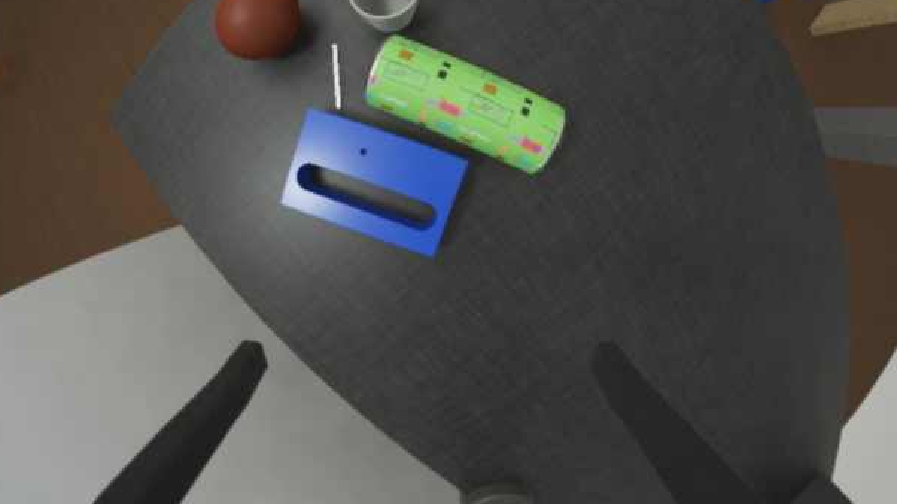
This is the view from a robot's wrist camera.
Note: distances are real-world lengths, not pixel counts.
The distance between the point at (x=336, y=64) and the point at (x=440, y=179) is 12.3cm.
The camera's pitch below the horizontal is 75°.
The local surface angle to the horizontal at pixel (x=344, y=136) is 0°.
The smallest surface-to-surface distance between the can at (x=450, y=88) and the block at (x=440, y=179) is 1.0cm.
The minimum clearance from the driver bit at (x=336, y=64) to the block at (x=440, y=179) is 0.6cm.
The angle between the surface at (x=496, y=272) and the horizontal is 0°.
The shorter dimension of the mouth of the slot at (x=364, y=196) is 2.1cm.
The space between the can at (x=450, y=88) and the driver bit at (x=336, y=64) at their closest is 2.6cm.
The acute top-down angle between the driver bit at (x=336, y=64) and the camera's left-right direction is 86°.
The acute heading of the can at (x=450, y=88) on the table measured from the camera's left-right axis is 24°.
